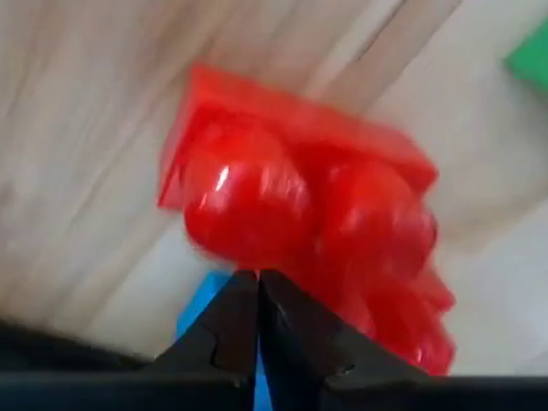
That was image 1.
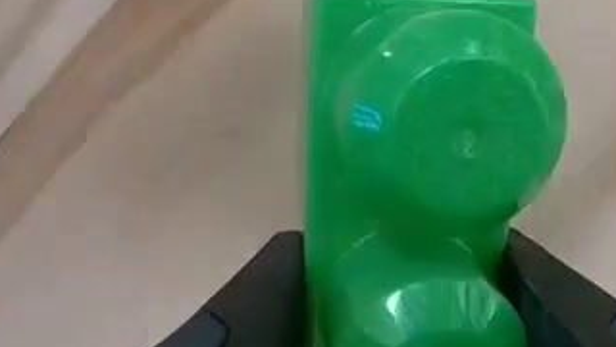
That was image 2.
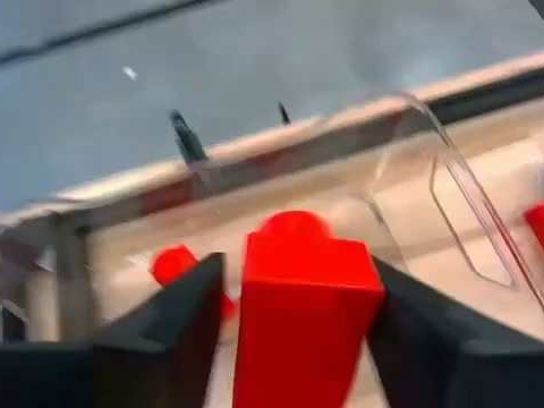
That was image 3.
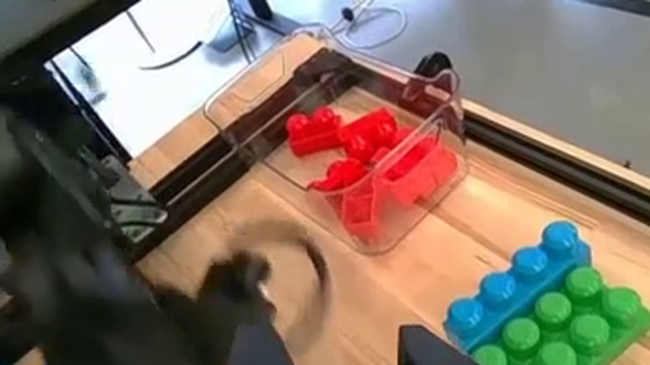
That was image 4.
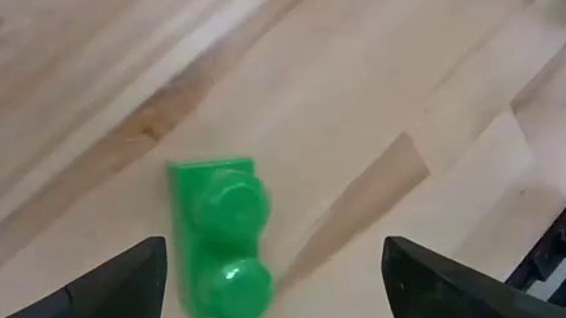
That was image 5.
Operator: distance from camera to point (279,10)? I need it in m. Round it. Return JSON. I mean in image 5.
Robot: {"value_m": 0.19}
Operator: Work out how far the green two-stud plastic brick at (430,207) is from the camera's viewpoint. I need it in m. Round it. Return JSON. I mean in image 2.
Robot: {"value_m": 0.07}
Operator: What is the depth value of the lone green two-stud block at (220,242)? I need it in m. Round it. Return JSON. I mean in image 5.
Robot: {"value_m": 0.15}
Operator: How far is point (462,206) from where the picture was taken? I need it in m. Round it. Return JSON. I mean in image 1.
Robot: {"value_m": 0.15}
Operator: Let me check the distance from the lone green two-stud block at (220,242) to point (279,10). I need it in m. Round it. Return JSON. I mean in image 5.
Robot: {"value_m": 0.10}
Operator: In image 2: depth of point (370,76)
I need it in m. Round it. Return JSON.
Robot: {"value_m": 0.08}
